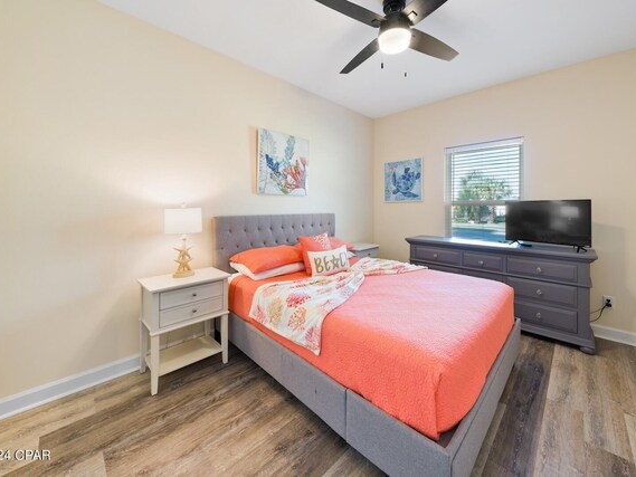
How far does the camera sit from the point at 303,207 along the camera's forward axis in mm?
3471

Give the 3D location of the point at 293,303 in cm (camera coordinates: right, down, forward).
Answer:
(-16, 44, 185)

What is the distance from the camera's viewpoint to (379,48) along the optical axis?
1988 millimetres

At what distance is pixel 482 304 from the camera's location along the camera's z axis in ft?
5.78

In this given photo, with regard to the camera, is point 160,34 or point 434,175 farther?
point 434,175

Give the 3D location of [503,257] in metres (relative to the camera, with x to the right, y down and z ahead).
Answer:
(1.95, 0.20, 2.80)

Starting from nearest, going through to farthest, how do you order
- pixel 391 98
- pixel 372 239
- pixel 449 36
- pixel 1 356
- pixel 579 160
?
1. pixel 1 356
2. pixel 449 36
3. pixel 579 160
4. pixel 391 98
5. pixel 372 239

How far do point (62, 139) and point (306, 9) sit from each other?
76.9 inches

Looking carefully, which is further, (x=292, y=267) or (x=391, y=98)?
(x=391, y=98)

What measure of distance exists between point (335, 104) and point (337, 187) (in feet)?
3.71

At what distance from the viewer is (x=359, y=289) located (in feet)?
6.99

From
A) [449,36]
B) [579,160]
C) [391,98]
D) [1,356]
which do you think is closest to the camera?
[1,356]

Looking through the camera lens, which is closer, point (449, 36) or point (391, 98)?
point (449, 36)

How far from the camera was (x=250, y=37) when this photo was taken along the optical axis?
237 cm

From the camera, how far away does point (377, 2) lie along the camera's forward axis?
193cm

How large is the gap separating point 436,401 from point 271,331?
123 centimetres

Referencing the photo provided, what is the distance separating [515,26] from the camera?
2.16 m

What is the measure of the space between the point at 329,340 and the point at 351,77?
283 cm

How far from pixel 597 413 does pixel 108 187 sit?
3.70 m

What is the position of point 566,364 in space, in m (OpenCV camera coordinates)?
(2.08, 1.05, 2.21)

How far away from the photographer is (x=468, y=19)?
210 cm

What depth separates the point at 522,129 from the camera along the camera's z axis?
3.02 m

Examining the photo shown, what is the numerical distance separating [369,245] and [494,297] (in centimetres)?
228
